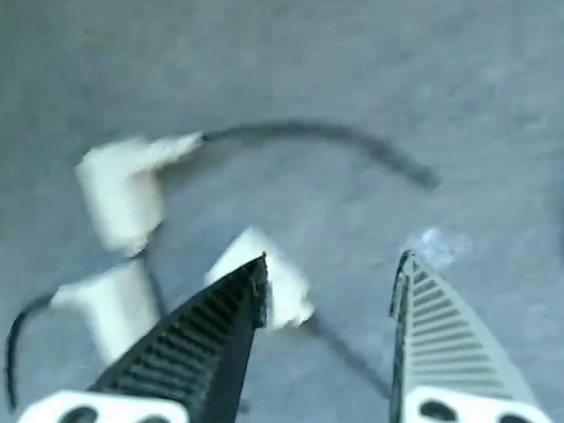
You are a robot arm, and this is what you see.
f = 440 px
(1) What's the 3D distance the point at <92, 151> to the point at <227, 42>?
Solution: roughly 10.0 centimeters
(2) How much greater is the camera distance to the point at <38, 292> than to the point at <117, 233>?
Solution: roughly 5.0 centimeters
(3) How far is the point at <117, 233> to the point at <301, 358>?
Solution: roughly 12.8 centimeters
(4) Please determine how far apart the point at <345, 299> and the point at <38, 292> are.
Solution: roughly 19.6 centimeters
(5) what depth is the point at <345, 299> at
Solution: roughly 25.0 centimeters
(6) So how far away from us is the point at <301, 358> in this picture?
Solution: roughly 26.7 centimeters
